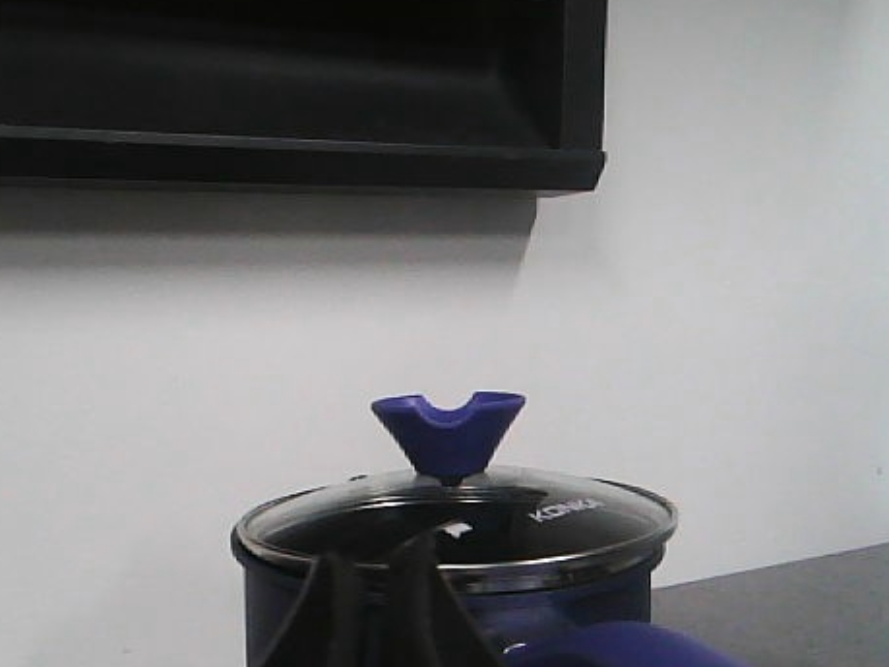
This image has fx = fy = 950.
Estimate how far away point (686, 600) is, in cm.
72.4
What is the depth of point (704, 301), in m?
0.763
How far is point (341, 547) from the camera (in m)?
0.332
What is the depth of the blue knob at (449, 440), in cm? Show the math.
Real span ≈ 2.8 cm
Edges: (448, 409), (452, 481)
Span in pixels = √((452 − 448)² + (481 − 409)²) = 72 px
Depth = focal length × real span ÷ span in pixels = 950 × 2.8 ÷ 72 = 36.9 cm
